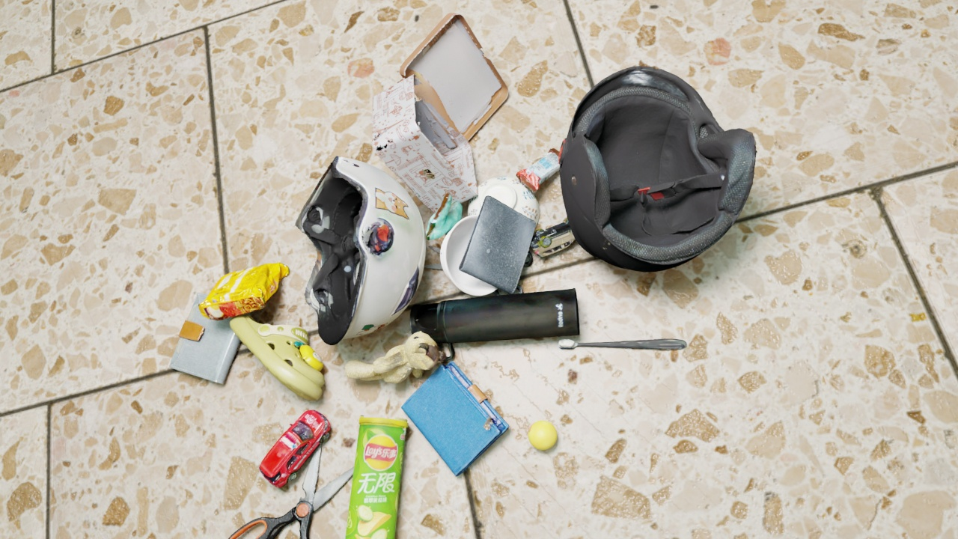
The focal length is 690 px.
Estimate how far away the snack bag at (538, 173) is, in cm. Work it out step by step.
Edges: (524, 185), (560, 151)
Actual span ≈ 7.6 cm
Span in the image = √((560 − 524)² + (185 − 151)²) = 50 px
Depth = focal length × actual span ÷ span in the image = 690 × 7.6 ÷ 50 = 104.9 cm
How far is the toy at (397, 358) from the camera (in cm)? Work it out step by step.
Edges: (347, 376), (433, 339)
Actual span ≈ 13.7 cm
Span in the image = √((433 − 347)² + (376 − 339)²) = 94 px
Depth = focal length × actual span ÷ span in the image = 690 × 13.7 ÷ 94 = 100.6 cm
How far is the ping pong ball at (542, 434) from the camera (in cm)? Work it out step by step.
Edges: (542, 420), (542, 451)
Actual span ≈ 4.3 cm
Span in the image = 451 − 420 = 31 px
Depth = focal length × actual span ÷ span in the image = 690 × 4.3 ÷ 31 = 95.7 cm
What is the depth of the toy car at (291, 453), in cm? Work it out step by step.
Edges: (323, 415), (266, 479)
Actual span ≈ 12.6 cm
Span in the image = √((323 − 266)² + (479 − 415)²) = 86 px
Depth = focal length × actual span ÷ span in the image = 690 × 12.6 ÷ 86 = 101.1 cm
